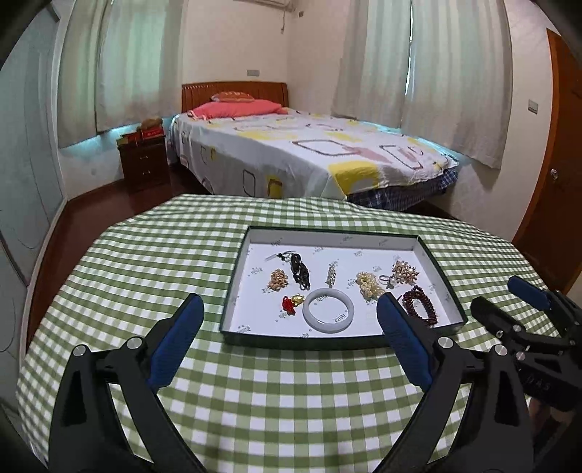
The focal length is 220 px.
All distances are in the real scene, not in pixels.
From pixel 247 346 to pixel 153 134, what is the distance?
2.055 meters

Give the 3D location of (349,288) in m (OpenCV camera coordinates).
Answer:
(0.088, 0.082, 0.325)

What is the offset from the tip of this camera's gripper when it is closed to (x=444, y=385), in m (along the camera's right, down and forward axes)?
(0.049, 0.013, -0.085)

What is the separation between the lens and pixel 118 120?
142.9cm

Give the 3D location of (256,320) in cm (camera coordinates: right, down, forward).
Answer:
(-4.4, 10.9, 27.1)

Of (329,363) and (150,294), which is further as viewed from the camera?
(150,294)

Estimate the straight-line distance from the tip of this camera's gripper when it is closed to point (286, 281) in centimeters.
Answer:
20.1

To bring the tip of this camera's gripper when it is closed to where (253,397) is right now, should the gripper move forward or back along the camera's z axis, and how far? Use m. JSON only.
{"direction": "forward", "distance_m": 0.057}

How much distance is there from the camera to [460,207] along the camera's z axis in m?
1.437

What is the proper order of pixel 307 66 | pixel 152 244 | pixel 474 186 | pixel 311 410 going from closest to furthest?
1. pixel 311 410
2. pixel 152 244
3. pixel 474 186
4. pixel 307 66

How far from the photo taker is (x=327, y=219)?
47.7 cm

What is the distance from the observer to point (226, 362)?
0.219 meters

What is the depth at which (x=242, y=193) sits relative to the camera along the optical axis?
0.964 metres

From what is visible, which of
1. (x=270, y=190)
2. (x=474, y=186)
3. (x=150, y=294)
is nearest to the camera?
(x=150, y=294)

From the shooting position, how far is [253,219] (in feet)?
1.521

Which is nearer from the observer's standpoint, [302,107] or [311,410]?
[311,410]

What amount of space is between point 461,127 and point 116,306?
1964 millimetres

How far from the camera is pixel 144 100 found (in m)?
1.534

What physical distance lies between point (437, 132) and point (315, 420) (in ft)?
6.091

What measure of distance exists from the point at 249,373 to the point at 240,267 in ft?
0.525

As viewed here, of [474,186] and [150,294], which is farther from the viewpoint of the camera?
[474,186]

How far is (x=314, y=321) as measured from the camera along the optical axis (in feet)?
0.875

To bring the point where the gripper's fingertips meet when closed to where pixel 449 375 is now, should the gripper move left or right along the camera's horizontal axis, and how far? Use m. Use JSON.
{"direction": "right", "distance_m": 0.053}

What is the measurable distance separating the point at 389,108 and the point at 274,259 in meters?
1.828

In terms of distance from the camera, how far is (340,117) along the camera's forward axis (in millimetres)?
2048

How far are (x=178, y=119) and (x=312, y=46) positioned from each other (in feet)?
5.761

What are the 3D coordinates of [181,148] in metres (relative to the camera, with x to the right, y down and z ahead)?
(-0.924, -0.727, 1.623)
